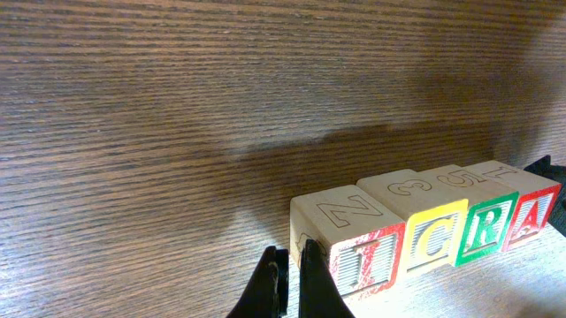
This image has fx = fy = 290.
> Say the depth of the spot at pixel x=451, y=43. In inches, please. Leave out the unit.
4.6
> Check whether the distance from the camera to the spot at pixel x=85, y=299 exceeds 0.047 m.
yes
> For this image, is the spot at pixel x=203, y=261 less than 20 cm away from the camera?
yes
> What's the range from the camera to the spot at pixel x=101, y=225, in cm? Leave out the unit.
8.9
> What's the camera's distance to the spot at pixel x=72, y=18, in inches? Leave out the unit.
2.8
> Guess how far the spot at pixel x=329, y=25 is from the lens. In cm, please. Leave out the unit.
9.5
